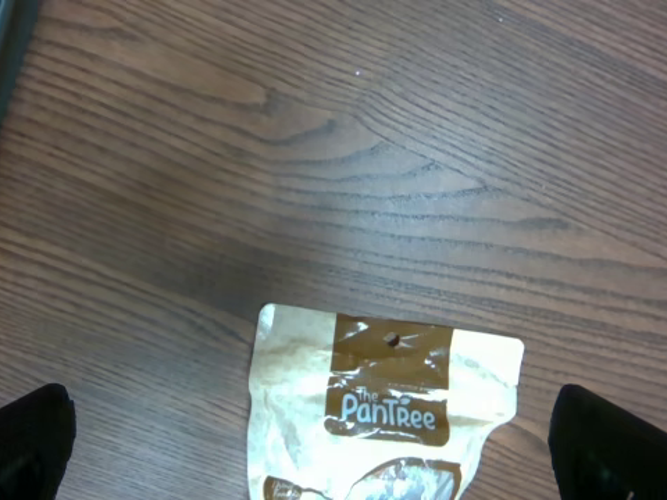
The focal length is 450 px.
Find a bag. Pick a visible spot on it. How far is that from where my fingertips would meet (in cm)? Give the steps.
Where the fingertips would meet: at (300, 411), depth: about 9.5 cm
Bag: at (385, 395), depth: about 26.9 cm
Forward = object depth - fingertip depth = 26.9 - 9.5 = 17.4 cm
Right of the fingertips: about 4.9 cm
Down from the fingertips: about 5.2 cm
Straight-line distance = sqrt(forward^2 + right^2 + down^2) = sqrt(17.4^2 + 4.9^2 + 5.2^2) = 18.8 cm
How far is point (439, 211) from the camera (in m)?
0.254
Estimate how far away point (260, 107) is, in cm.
24.1
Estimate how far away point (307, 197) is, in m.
0.250
